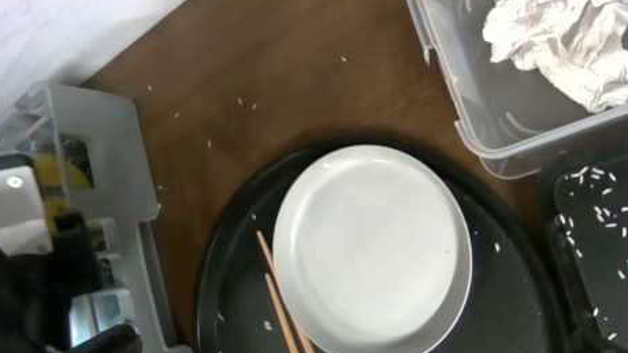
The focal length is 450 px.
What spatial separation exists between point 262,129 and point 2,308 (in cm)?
26.8

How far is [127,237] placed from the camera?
19.74 inches

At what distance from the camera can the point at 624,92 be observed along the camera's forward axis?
11.02 inches

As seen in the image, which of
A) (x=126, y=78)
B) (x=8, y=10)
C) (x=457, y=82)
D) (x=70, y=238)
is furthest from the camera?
(x=126, y=78)

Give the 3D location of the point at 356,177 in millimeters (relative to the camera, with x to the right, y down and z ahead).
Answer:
(39, 1, 397)

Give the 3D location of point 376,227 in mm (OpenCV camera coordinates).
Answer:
(56, 45, 387)

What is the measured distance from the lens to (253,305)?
1.498 ft

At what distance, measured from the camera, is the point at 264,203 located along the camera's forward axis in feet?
1.495

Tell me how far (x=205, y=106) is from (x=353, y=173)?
0.212 m

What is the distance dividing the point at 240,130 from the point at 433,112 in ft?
0.699

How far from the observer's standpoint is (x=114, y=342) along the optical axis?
88 millimetres

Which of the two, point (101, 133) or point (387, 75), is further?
point (101, 133)

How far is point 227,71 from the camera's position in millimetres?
502

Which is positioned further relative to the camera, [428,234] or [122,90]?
[122,90]

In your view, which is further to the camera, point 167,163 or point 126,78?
point 126,78

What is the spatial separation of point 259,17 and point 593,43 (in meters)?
0.324

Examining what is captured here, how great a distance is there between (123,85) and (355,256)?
39.6 centimetres

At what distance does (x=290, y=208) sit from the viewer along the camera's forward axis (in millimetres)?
418

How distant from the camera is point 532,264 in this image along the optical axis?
1.019 feet

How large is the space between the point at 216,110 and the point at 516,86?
12.48 inches

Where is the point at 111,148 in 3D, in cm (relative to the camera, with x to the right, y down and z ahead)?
(-23.2, -3.2, 53.3)

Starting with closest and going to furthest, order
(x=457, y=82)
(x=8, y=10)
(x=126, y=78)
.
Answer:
(x=457, y=82) → (x=8, y=10) → (x=126, y=78)

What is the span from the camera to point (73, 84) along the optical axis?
2.129ft
